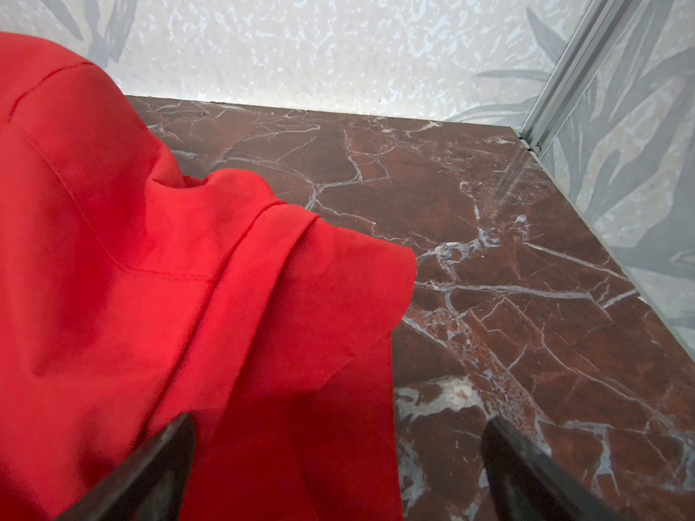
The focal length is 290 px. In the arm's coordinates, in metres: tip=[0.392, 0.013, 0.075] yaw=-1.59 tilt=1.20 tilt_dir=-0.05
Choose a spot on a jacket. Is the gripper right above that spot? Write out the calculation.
Jacket: at (108, 293)
Spot straight below the gripper: (321, 468)
Gap right in the image ≈ -0.082 m
Gap up in the image ≈ 0.038 m
Image right, in the arm's axes = (cos(yaw), sin(yaw)) = (cos(-1.59), sin(-1.59)) = (-0.019, -1.000)
Image up, in the arm's axes = (-sin(yaw), cos(yaw)) = (1.000, -0.019)
Move = gap right * image right + gap up * image up = -0.082 * (-0.019, -1.000) + 0.038 * (1.000, -0.019) = (0.040, 0.081) m
New position = tip + move = (0.392, 0.013) + (0.040, 0.081) = (0.432, 0.094) m
Length of the move = sqrt(0.040^2 + 0.081^2) = 0.090 m
Lined up (within 0.02 m)? 0.090 >= 0.02, so no
